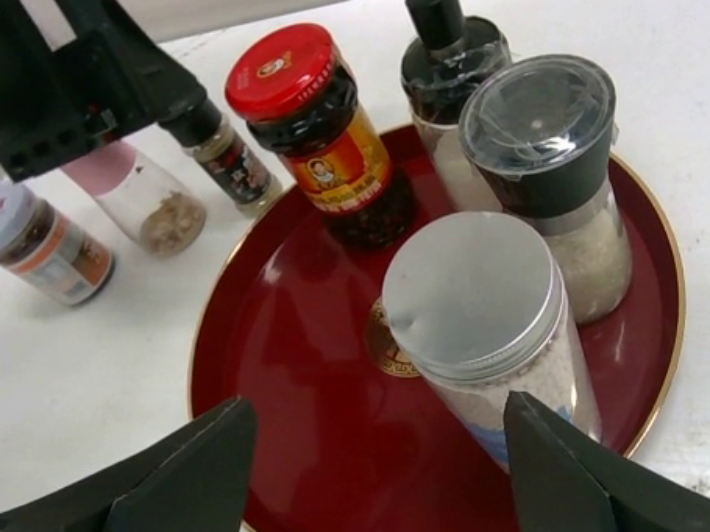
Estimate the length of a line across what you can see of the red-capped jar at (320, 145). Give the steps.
Actual size ~ 14.0 cm
Edges: (263, 39), (375, 247)
Size in the image = sqrt((375 - 263)**2 + (247 - 39)**2) = 236 px
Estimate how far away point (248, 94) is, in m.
0.32
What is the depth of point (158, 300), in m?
0.49
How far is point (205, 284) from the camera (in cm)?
47.4
